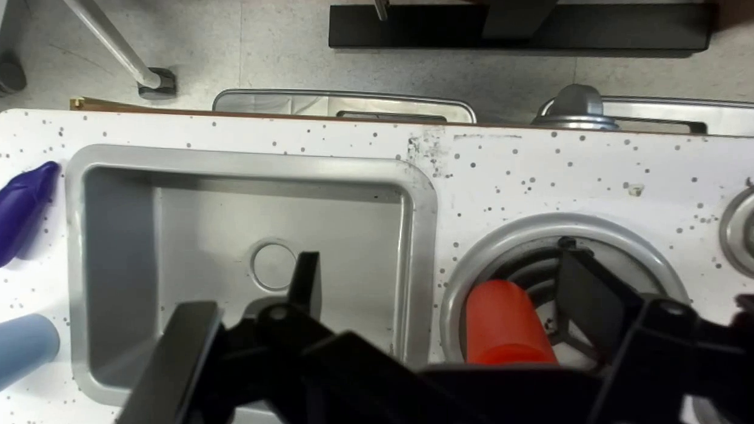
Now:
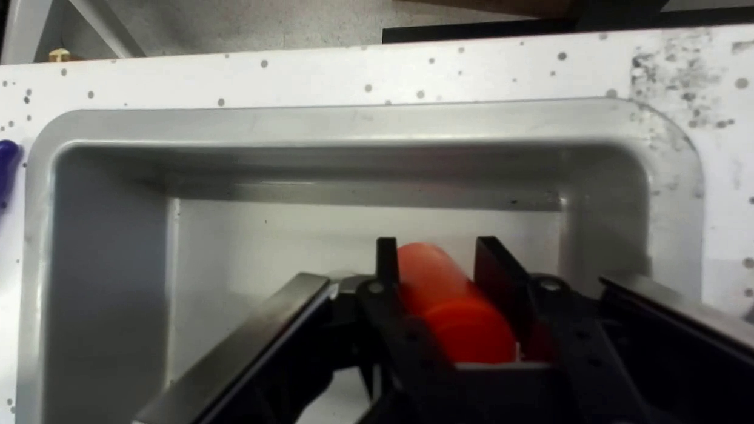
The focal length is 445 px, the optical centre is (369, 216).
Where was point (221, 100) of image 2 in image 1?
[188, 144]
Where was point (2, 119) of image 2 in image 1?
[44, 145]
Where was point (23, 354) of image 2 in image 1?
[72, 290]
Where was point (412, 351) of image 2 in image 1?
on the gripper
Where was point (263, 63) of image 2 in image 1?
[213, 123]
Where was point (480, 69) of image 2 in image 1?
[334, 138]
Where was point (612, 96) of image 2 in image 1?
[398, 158]
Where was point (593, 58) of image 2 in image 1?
[389, 137]
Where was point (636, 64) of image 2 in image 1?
[410, 142]
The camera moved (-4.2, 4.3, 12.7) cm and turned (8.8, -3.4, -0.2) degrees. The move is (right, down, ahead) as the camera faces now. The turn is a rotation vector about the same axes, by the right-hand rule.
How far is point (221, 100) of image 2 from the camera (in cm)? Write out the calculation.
Same point in image 1: (188, 144)
Lens distortion: small
With the camera's turn undone = (188, 144) rotated by (-8.8, 3.4, 0.2) degrees = (220, 213)
Parallax in y = 213 - 100 = 113 px
Pixels from centre = 213 - 216 = -3 px
Depth = (focal length * move down - pixels from centre * move ahead) / parallax = (445 * 4.3 - (-3) * 12.7) / 113 = (1913.5 - (-38.1)) / 113 = 1951.6 / 113 = 17.3 cm
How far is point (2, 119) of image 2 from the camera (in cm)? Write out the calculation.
Same point in image 1: (44, 145)
Lens distortion: small
With the camera's turn undone = (44, 145) rotated by (-8.8, 3.4, 0.2) degrees = (87, 214)
Parallax in y = 214 - 119 = 95 px
Pixels from centre = 214 - 216 = -2 px
Depth = (focal length * move down - pixels from centre * move ahead) / parallax = (445 * 4.3 - (-2) * 12.7) / 95 = (1913.5 - (-25.4)) / 95 = 1938.9 / 95 = 20.4 cm
